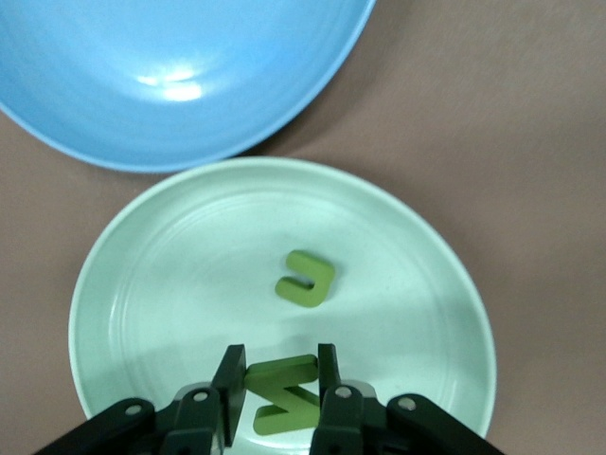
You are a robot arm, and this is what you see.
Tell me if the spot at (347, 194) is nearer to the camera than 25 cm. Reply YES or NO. YES
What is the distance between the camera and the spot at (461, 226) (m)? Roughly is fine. 0.17 m
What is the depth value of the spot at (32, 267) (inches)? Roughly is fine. 8 in
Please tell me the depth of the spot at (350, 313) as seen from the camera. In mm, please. 184 mm
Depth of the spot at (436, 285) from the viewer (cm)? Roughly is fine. 16 cm
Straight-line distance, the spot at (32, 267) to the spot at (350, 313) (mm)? 183 mm
